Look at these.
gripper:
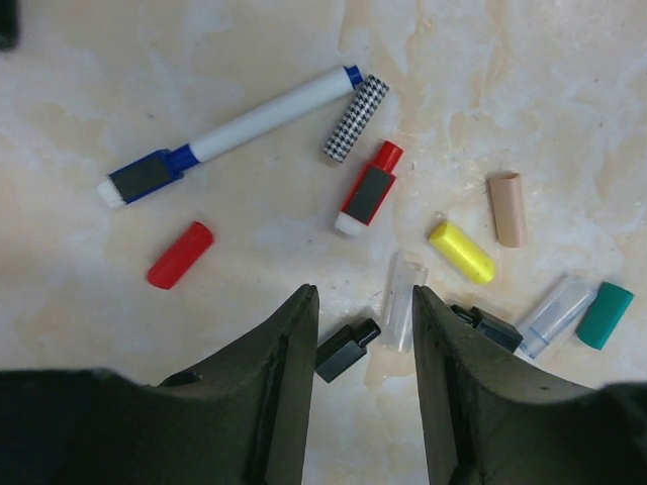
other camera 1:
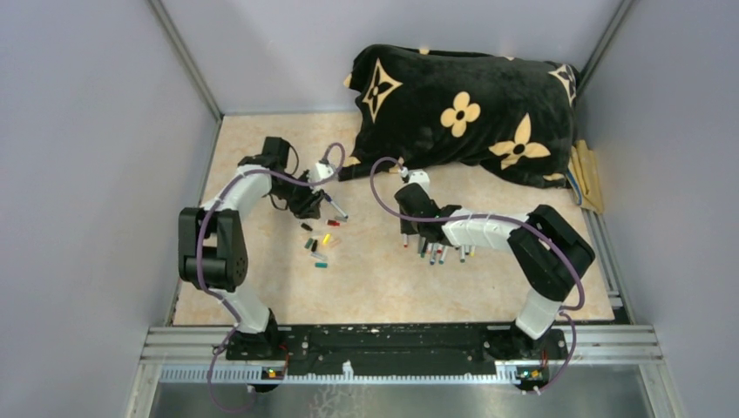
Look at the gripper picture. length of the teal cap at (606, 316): 0.03 m
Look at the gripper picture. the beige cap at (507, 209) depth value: 0.18 m
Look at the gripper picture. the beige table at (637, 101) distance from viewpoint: 0.18 m
